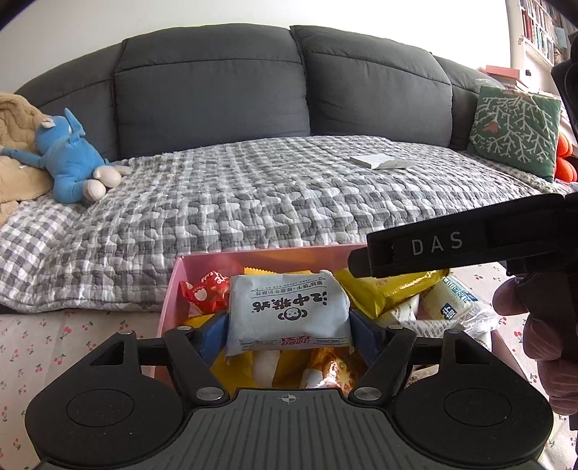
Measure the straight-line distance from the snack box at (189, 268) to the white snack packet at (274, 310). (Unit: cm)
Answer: About 13.6 cm.
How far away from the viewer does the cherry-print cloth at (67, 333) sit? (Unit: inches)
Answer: About 8.2 in.
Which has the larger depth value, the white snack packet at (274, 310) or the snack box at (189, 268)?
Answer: The snack box.
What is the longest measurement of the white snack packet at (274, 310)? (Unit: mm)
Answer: About 62 mm.
